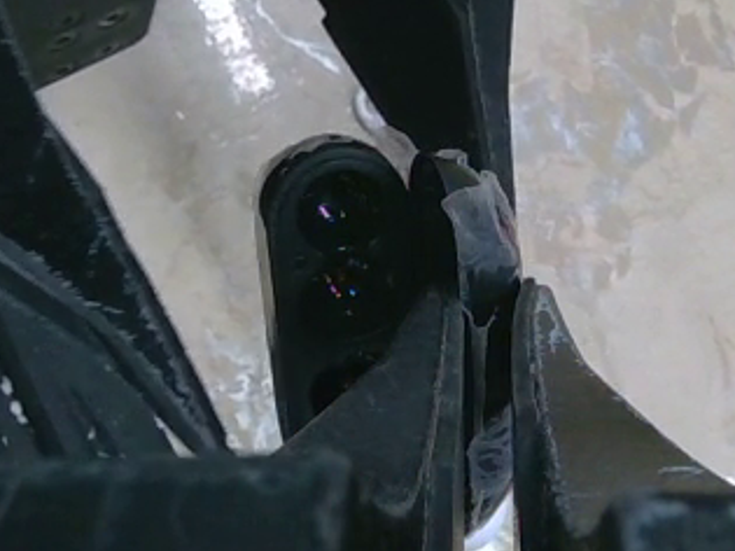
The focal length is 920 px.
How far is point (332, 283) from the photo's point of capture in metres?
0.152

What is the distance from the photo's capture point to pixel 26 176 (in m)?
0.131

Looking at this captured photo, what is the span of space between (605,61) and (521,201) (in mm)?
83

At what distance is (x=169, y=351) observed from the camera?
0.159 metres

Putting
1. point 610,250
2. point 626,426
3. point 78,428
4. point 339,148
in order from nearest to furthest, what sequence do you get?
point 626,426, point 339,148, point 78,428, point 610,250

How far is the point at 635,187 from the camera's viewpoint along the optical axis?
1.373 feet

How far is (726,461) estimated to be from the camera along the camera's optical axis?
0.416m

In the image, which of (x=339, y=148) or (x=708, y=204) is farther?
(x=708, y=204)

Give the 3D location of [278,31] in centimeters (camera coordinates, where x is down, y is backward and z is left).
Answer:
(-10.4, -39.1, 3.7)

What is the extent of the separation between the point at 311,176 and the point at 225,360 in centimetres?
24.0

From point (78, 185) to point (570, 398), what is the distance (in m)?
0.079

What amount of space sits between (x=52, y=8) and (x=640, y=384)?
321mm

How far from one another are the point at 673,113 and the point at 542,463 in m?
0.384

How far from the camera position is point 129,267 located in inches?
5.84

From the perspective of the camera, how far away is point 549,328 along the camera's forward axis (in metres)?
0.118

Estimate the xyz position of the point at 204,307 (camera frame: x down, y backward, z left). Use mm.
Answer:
(12, -378, 63)

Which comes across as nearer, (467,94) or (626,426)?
(626,426)

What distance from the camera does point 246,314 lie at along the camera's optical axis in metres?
0.380

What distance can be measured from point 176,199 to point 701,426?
253mm

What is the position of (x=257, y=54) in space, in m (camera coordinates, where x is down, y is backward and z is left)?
(-0.093, -0.389, 0.046)

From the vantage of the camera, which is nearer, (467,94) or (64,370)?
(467,94)

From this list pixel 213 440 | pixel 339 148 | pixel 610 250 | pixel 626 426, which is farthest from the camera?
pixel 610 250

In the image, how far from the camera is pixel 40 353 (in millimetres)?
365
